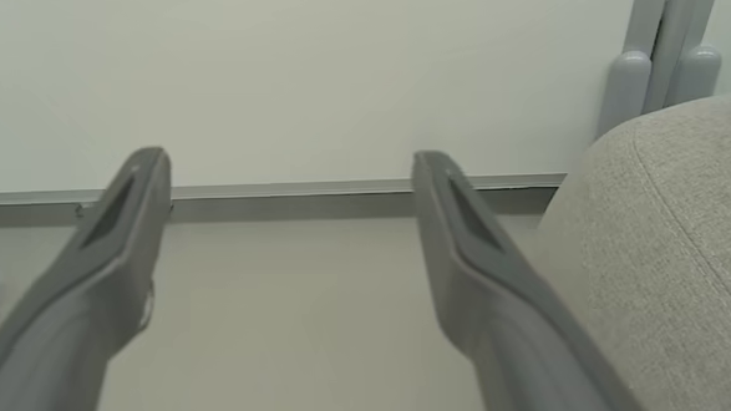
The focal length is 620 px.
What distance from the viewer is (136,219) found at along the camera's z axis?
0.087 metres

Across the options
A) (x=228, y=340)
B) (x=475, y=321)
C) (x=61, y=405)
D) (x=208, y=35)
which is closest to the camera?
(x=61, y=405)

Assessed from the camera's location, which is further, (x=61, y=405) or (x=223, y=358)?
(x=223, y=358)

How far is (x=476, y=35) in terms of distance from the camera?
63.8cm

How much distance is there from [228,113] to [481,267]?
632 mm

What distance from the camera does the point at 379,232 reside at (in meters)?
0.801

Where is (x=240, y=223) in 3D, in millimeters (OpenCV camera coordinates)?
(-167, 26, 819)

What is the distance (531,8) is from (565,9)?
0.112 ft

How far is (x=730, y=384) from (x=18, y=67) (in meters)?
0.679

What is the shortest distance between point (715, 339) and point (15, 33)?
658 millimetres

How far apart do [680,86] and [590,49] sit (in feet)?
0.340

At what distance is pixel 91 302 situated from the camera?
0.076 m

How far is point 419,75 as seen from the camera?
665 millimetres

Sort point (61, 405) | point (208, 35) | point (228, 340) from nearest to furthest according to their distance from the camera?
1. point (61, 405)
2. point (208, 35)
3. point (228, 340)

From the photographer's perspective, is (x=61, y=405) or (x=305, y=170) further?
(x=305, y=170)

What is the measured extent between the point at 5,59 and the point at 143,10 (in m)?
0.180

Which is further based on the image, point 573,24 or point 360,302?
point 360,302

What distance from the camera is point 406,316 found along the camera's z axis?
70.6cm

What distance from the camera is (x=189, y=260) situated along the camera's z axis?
767mm

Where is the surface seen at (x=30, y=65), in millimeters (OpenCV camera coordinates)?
(-376, -154, 627)

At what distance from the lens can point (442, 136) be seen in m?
0.719

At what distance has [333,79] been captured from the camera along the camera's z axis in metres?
0.661

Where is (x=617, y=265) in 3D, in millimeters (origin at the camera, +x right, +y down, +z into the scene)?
(135, 31, 363)
